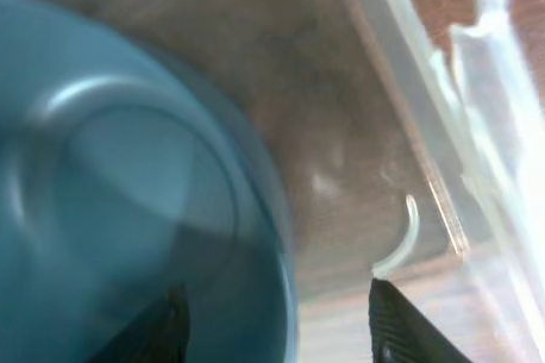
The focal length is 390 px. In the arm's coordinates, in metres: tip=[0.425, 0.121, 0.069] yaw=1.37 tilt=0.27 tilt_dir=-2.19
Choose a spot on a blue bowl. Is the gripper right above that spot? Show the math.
Blue bowl: pixel (88, 191)
Going straight down, the gripper lands at: (313, 190)
Gap right in the image ~ -0.110 m
Gap up in the image ~ -0.010 m
Image right, in the arm's axes = (cos(yaw), sin(yaw)) = (cos(1.37), sin(1.37)) = (0.199, 0.980)
Image up, in the arm's axes = (-sin(yaw), cos(yaw)) = (-0.980, 0.199)
Move = gap right * image right + gap up * image up = -0.110 * (0.199, 0.980) + (-0.010) * (-0.980, 0.199) = (-0.012, -0.110) m
Goal = tip + move = (0.425, 0.121) + (-0.012, -0.110) = (0.413, 0.011) m
Length of the move = sqrt((-0.012)**2 + (-0.110)**2) = 0.111 m
Lined up (within 0.02 m)? 0.111 >= 0.02, so no
